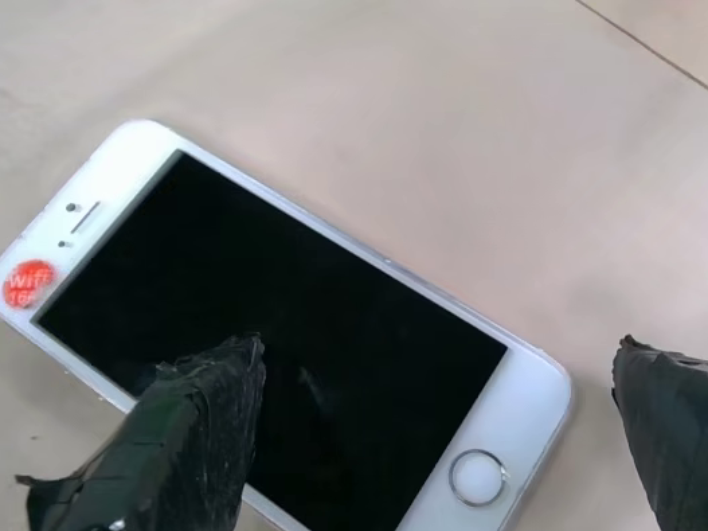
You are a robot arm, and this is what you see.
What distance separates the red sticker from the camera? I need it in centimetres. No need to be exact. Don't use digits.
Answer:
Thirteen centimetres.
